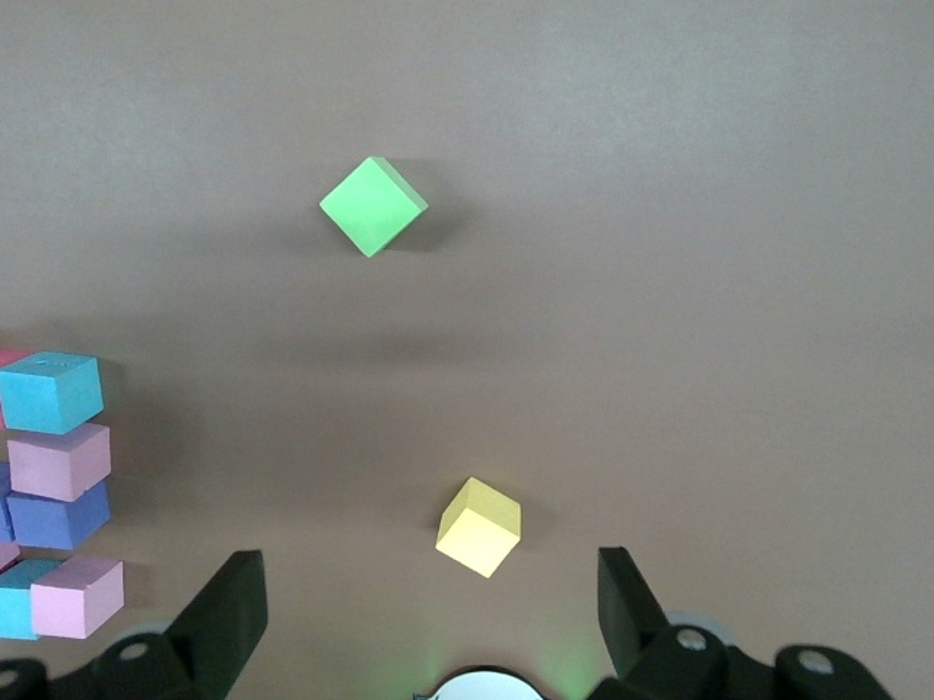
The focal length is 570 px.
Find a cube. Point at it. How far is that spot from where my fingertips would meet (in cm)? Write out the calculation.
Where the fingertips would meet: at (433, 557), depth ≈ 16.4 cm
Cube: at (482, 524), depth ≈ 55.5 cm
Ahead = object depth - fingertip depth = 55.5 - 16.4 = 39.1 cm
Right of the fingertips ≈ 2.2 cm
Down from the fingertips ≈ 11.0 cm
Straight-line distance = √(ahead² + right² + down²) = √(39.1² + 2.2² + 11.0²) = 40.7 cm
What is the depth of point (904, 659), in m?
0.640
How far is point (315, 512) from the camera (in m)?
0.629
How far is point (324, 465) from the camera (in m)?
0.609
